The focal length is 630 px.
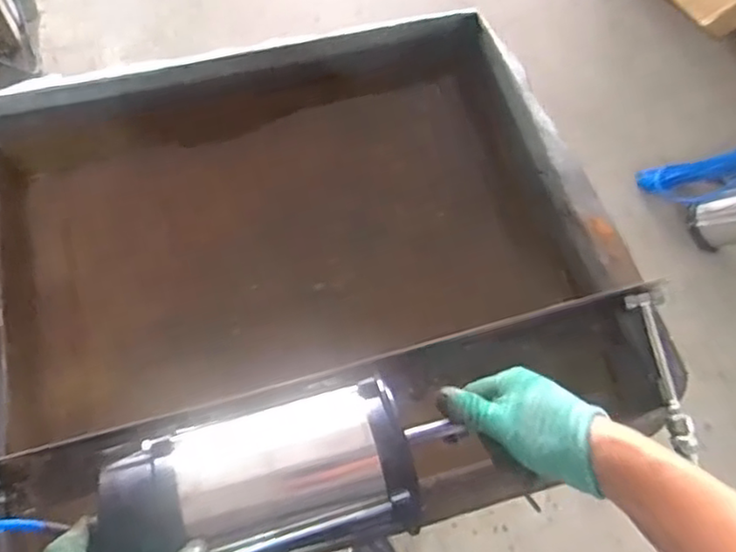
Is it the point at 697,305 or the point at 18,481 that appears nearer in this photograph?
the point at 18,481

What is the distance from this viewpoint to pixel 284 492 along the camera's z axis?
52.4 centimetres

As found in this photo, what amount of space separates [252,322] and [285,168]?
0.220 metres

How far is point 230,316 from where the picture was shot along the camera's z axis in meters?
0.862

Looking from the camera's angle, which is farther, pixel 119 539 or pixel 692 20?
pixel 692 20

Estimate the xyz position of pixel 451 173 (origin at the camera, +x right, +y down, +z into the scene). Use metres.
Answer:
(0.118, -0.155, 0.925)

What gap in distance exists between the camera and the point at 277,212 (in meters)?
0.878

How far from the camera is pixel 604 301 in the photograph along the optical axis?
70.9cm

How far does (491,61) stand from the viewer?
83.3cm

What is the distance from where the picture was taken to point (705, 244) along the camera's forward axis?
1546mm

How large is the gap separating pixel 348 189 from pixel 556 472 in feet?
1.666

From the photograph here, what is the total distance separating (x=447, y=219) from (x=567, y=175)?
209mm

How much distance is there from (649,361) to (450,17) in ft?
1.613

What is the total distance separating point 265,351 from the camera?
86.5 cm

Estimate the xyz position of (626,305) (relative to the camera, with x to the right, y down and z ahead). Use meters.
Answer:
(0.265, 0.025, 0.698)

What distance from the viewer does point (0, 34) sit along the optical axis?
1496 millimetres

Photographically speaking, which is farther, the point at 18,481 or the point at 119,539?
the point at 18,481

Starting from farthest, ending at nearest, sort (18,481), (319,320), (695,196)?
1. (695,196)
2. (319,320)
3. (18,481)

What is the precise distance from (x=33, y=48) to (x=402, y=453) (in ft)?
5.225

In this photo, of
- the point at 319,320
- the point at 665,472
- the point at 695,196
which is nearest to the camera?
the point at 665,472

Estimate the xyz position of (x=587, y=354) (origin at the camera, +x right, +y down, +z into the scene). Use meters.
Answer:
(0.237, 0.080, 0.742)

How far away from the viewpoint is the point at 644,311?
0.697 m

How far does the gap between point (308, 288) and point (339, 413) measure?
0.356m
